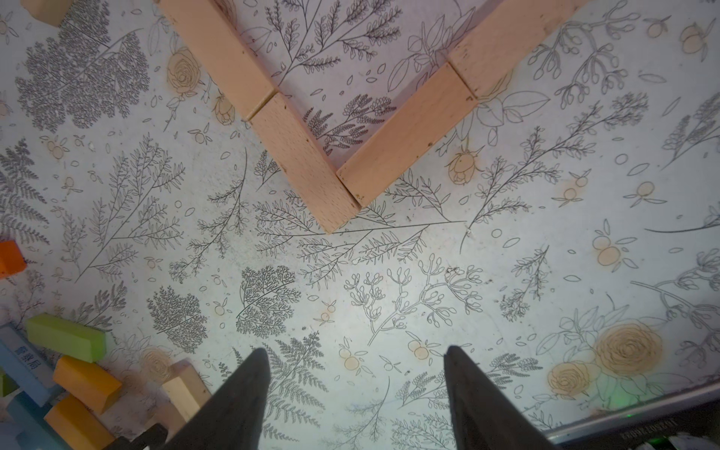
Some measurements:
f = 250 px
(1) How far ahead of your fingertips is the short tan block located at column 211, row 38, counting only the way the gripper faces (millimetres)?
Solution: 133
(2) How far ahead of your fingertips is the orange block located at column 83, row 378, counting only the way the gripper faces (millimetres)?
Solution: 91
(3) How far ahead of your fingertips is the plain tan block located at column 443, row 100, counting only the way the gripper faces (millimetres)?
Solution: 102
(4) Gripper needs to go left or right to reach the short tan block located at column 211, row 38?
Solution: left
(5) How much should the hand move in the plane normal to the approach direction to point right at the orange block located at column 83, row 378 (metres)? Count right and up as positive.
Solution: [-0.27, -0.15]
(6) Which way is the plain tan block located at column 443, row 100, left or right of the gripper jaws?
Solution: right
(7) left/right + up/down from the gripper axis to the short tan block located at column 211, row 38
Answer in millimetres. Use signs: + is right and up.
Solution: [-96, 114]
